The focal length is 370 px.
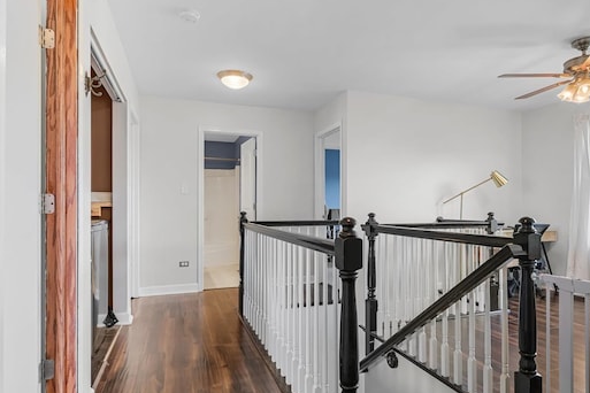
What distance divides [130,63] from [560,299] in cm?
379

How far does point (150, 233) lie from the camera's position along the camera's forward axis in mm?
4590

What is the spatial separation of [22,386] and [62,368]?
205 millimetres

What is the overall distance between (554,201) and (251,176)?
13.7 feet

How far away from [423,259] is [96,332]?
2495 mm

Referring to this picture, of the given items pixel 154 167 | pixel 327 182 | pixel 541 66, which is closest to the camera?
pixel 541 66

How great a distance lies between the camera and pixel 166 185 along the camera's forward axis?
466cm

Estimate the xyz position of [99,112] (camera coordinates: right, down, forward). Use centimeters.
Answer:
(-175, -76, 343)

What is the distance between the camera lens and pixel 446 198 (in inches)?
192

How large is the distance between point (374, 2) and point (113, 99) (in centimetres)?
231

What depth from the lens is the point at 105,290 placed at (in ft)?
10.4

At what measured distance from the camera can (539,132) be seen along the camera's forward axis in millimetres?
4965

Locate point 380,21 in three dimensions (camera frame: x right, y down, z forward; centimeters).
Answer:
(64, -131, 275)

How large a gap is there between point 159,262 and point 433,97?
3.99 meters

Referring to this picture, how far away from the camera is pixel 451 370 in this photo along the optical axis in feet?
7.77

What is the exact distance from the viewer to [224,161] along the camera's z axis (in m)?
6.90

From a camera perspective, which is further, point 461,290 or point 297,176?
point 297,176

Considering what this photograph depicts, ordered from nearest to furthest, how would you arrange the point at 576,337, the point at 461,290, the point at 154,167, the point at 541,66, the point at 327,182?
1. the point at 461,290
2. the point at 576,337
3. the point at 541,66
4. the point at 154,167
5. the point at 327,182

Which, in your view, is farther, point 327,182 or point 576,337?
point 327,182

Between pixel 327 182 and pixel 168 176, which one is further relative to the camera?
pixel 327 182

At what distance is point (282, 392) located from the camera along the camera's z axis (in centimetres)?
208

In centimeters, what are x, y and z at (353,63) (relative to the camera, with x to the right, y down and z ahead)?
(57, -129, 359)

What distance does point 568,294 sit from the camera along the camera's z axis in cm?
148
